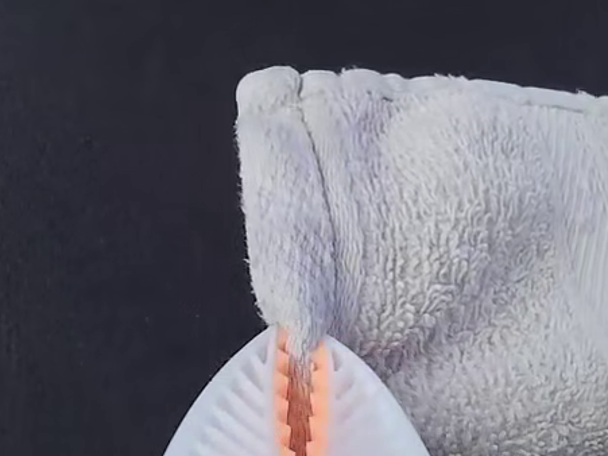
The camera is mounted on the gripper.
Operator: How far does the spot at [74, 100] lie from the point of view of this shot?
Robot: 233 mm.
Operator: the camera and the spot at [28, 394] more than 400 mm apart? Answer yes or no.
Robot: No.
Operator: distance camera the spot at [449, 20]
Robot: 256 mm.
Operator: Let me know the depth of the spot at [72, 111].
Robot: 231 mm.
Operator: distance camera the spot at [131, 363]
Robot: 197 mm.
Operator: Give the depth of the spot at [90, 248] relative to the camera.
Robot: 211 mm.
